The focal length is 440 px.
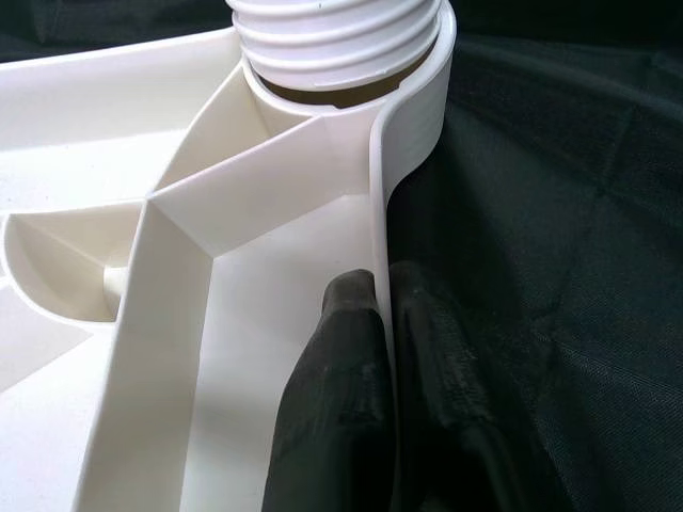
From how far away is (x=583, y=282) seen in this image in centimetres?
12.0

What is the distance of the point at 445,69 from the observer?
12.3 cm

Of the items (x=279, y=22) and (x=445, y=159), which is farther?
(x=445, y=159)

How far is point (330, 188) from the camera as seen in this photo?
135 millimetres

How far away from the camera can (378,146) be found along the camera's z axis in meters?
0.11

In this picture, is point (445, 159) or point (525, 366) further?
point (445, 159)

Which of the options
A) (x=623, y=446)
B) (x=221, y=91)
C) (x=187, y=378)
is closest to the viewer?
(x=623, y=446)

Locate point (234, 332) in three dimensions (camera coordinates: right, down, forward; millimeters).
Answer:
(-33, 23, 130)

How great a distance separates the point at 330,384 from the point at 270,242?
0.291 feet

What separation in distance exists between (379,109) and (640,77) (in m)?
0.10

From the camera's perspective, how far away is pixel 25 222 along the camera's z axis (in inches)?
5.38

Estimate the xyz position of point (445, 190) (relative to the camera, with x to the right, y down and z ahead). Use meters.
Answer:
(0.033, -0.021, 0.145)

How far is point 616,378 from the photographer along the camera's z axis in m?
0.10

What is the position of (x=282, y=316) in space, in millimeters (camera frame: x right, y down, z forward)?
(-19, 18, 130)

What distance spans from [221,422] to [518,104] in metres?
0.14

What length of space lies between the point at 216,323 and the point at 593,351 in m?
0.10

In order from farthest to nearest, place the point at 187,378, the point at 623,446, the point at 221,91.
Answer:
the point at 221,91, the point at 187,378, the point at 623,446

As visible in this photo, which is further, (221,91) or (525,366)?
(221,91)

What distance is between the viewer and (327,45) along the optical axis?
10.5cm

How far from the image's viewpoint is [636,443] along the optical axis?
3.71 inches

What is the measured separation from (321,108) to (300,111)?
0.043 ft

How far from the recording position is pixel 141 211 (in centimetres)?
13.4

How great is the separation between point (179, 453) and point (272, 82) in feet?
0.36
